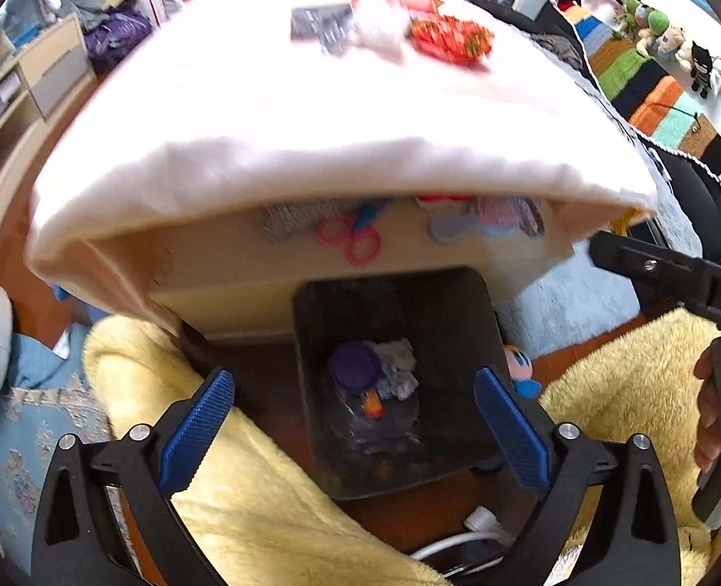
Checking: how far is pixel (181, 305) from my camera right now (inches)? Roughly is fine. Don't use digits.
Eleven inches

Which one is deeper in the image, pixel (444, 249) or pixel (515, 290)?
Pixel (515, 290)

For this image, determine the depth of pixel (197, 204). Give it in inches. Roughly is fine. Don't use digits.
Five inches

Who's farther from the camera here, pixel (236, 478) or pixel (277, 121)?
Pixel (236, 478)

